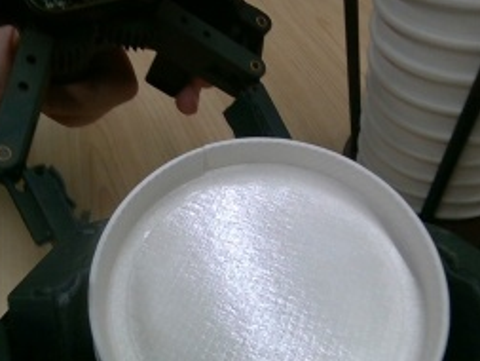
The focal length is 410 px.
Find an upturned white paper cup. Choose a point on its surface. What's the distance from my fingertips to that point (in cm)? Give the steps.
Where the fingertips would meet: at (253, 248), depth ≈ 11.2 cm
Upturned white paper cup: at (266, 301), depth ≈ 8.0 cm
Ahead = object depth − fingertip depth = 8.0 − 11.2 = -3.2 cm
Right of the fingertips ≈ 0.0 cm
Down from the fingertips ≈ 0.8 cm
Straight-line distance = √(ahead² + right² + down²) = √((-3.2)² + 0.0² + 0.8²) = 3.3 cm
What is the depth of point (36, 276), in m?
0.073
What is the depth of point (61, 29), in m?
0.147
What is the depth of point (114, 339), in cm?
7.5
